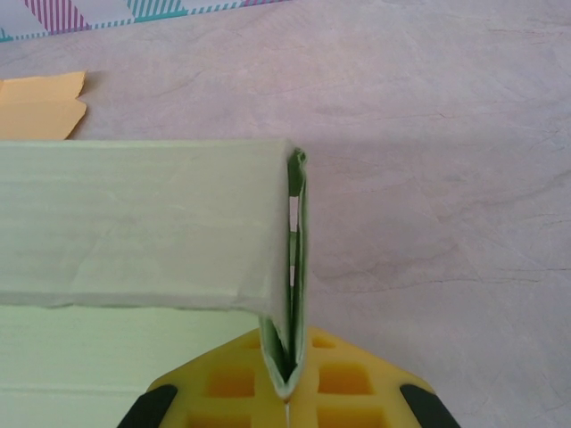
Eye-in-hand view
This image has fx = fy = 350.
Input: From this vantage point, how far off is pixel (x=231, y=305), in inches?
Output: 2.2 in.
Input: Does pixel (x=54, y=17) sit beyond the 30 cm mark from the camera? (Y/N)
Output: Y
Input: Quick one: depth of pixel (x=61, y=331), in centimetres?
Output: It's roughly 15.2 cm from the lens.
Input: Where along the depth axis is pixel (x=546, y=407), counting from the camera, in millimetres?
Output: Its depth is about 173 mm.
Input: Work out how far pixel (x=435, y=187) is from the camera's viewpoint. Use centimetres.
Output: Roughly 24.7 cm from the viewpoint.
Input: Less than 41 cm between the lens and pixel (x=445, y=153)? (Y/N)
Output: Y
